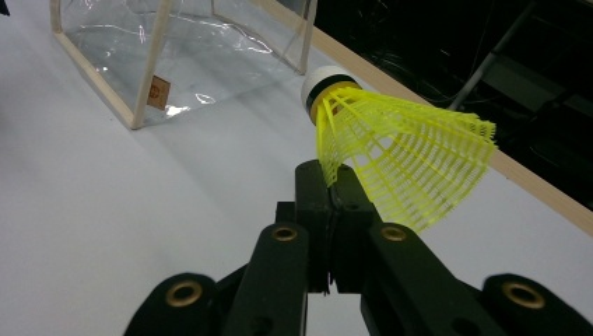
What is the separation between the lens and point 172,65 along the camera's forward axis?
1.274 feet

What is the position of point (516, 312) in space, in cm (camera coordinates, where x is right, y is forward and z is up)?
(3.8, 5.2, -2.5)

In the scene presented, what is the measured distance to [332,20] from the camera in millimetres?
1625

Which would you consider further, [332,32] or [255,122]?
[332,32]

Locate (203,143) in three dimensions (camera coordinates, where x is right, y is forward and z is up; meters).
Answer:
(-0.096, 0.316, 0.025)

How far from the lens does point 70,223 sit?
234 millimetres

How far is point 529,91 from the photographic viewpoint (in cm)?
130.6

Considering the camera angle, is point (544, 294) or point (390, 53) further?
point (390, 53)

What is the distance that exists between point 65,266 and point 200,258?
92 millimetres

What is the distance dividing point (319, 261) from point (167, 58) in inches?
15.68

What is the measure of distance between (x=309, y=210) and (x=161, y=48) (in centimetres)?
26.7

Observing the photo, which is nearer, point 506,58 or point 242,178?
point 242,178

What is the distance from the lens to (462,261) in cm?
28.7

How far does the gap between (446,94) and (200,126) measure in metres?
1.699

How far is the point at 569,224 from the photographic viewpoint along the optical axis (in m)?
0.351

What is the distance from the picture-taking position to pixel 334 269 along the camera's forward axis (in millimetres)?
82

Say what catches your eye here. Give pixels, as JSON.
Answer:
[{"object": "shuttlecock", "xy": [392, 157]}]

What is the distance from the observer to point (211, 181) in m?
0.287
